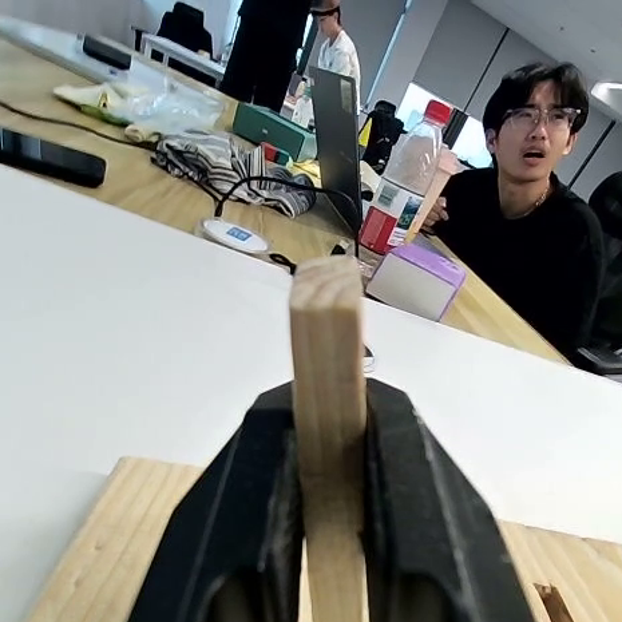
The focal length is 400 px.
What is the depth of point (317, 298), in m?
0.061
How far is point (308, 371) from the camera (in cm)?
6.3
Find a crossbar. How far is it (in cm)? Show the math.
Location: (327, 313)
Endpoints: (296, 450), (363, 448)
Size in pixels = sqrt((363 - 296)**2 + (450 - 448)**2) = 67 px
Actual size ~ 1.1 cm
Depth = focal length * actual size / size in pixels = 400 * 1.1 / 67 = 6.6 cm
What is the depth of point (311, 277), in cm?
6.7
